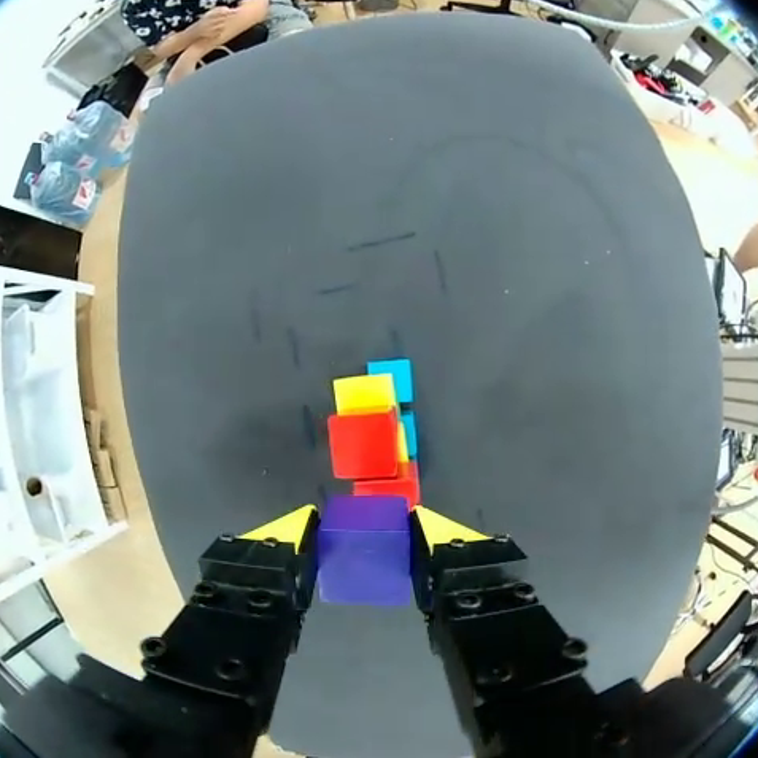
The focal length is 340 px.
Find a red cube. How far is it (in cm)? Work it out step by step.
Pixel: (363, 439)
Edge pixels: (331, 449), (396, 443)
Size in the image = sqrt((396 - 331)**2 + (449 - 443)**2) = 65 px
True size ~ 3.0 cm
Depth = focal length * true size / size in the image = 340 * 3.0 / 65 = 15.7 cm
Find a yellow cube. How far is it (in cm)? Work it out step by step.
Pixel: (369, 393)
Edge pixels: (334, 397), (392, 391)
Size in the image = sqrt((392 - 334)**2 + (397 - 391)**2) = 58 px
True size ~ 3.2 cm
Depth = focal length * true size / size in the image = 340 * 3.2 / 58 = 18.8 cm
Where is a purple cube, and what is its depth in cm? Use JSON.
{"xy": [363, 528], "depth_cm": 9.5}
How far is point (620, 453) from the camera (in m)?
0.239
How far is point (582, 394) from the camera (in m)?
0.243
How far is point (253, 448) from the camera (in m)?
0.286
